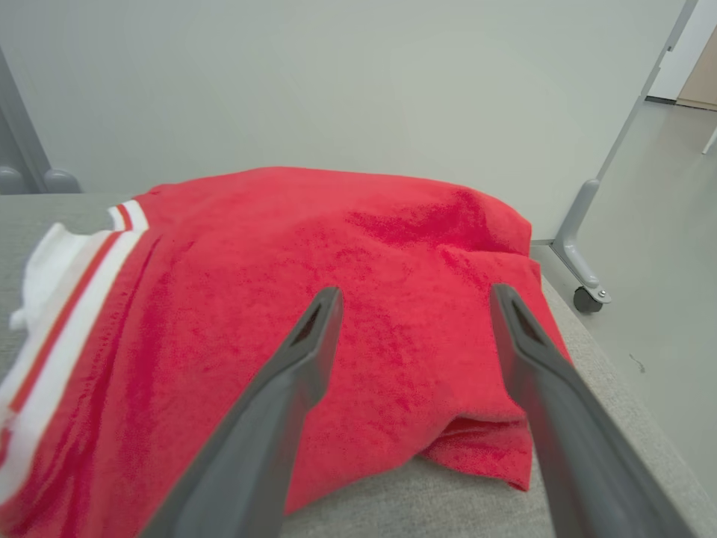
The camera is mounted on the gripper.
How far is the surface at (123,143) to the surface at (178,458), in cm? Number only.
55.1
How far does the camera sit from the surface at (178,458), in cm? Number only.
13.0
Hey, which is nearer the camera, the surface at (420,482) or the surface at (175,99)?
surface at (420,482)
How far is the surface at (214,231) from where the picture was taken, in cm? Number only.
17.7
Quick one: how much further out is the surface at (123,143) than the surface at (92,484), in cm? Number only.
42.9
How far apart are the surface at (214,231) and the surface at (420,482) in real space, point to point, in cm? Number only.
14.5
